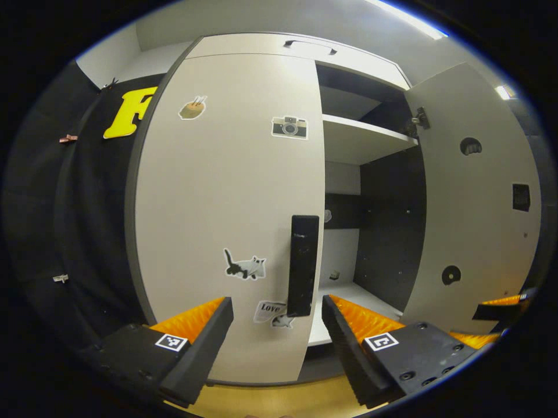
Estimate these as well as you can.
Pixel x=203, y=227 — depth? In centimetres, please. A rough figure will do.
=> About 21 centimetres from the camera.
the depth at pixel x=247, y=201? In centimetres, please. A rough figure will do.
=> I'd say 22 centimetres.
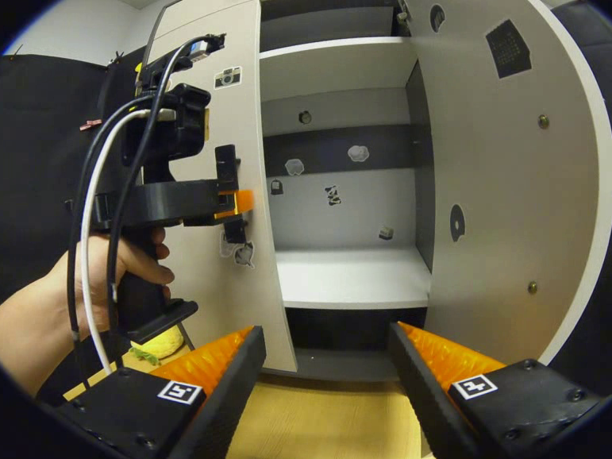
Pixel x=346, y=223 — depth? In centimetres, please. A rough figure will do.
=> About 59 centimetres from the camera.
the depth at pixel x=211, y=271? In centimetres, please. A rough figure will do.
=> I'd say 38 centimetres.
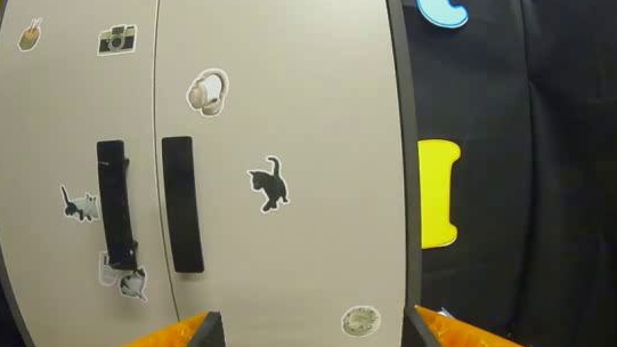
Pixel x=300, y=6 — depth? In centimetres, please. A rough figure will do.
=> About 34 centimetres from the camera.
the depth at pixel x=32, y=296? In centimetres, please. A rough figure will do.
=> I'd say 35 centimetres.
